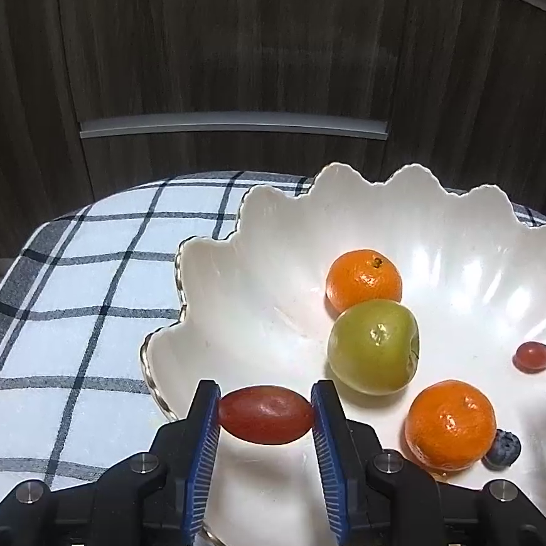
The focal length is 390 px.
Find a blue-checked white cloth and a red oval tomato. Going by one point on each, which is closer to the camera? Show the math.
Blue-checked white cloth: at (69, 319), depth ≈ 22.7 cm
Red oval tomato: at (266, 414), depth ≈ 11.2 cm
Comparison: 11.2 < 22.7
Closer to the camera: red oval tomato
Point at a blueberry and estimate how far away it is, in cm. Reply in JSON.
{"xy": [502, 448], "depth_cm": 15.6}
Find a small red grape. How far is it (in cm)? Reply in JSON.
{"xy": [533, 356], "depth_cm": 19.6}
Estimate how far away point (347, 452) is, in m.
0.083
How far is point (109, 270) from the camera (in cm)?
26.0
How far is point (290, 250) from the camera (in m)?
0.232
